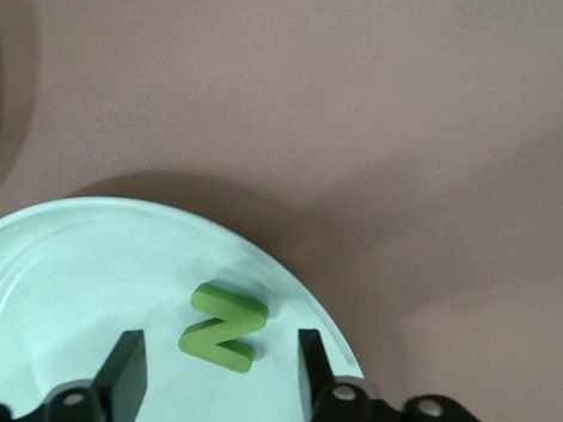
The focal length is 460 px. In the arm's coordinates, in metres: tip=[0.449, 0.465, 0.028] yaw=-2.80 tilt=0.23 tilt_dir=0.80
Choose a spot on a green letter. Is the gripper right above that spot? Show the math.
Green letter: at (222, 326)
Where the gripper would land: (236, 315)
Gap right in the picture ≈ -0.006 m
Gap up in the picture ≈ -0.005 m
Picture right, in the arm's axes = (cos(yaw), sin(yaw)) = (cos(-2.80), sin(-2.80)) = (-0.942, -0.335)
Picture up, in the arm's axes = (-sin(yaw), cos(yaw)) = (0.335, -0.942)
Move = gap right × picture right + gap up × picture up = -0.006 × (-0.942, -0.335) + (-0.005) × (0.335, -0.942) = (0.004, 0.007) m
Target = tip + move = (0.449, 0.465) + (0.004, 0.007) = (0.453, 0.472) m
Length of the move = √(0.004² + 0.007²) = 0.008 m
Lined up (within 0.02 m)? 0.008 < 0.02, so yes
